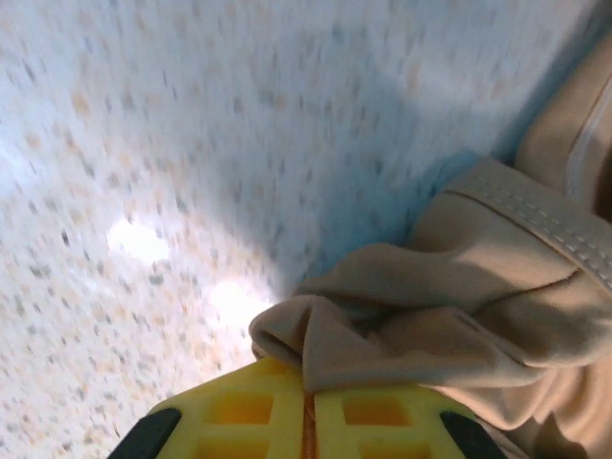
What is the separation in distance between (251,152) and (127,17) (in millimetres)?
44

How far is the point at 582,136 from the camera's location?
0.310 feet

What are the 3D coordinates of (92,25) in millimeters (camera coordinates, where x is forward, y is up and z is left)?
(92, 50, 52)

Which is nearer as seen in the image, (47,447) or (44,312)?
(44,312)

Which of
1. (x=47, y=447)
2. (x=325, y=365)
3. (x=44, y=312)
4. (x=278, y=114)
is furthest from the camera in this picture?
(x=47, y=447)

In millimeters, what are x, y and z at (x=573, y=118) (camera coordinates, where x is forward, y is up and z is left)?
(94, 28, -67)

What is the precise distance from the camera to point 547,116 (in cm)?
9.7

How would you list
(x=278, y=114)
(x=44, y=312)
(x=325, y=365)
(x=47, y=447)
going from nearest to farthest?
(x=325, y=365) < (x=278, y=114) < (x=44, y=312) < (x=47, y=447)

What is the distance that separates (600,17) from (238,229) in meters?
0.105

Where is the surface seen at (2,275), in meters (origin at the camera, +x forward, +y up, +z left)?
(0.117, -0.014, 0.094)

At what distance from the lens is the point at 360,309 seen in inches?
4.04

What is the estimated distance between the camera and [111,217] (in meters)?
0.110

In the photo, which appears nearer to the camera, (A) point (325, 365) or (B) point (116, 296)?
(A) point (325, 365)

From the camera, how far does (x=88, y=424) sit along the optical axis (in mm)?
137

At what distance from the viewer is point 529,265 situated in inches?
3.48

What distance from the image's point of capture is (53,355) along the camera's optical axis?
0.127m

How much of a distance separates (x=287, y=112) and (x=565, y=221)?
0.234 feet

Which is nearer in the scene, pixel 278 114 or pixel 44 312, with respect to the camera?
pixel 278 114

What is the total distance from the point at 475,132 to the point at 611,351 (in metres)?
0.060

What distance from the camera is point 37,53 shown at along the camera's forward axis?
0.095 meters

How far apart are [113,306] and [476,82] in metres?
0.124

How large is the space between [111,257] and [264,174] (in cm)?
5.3

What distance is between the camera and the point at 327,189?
106mm
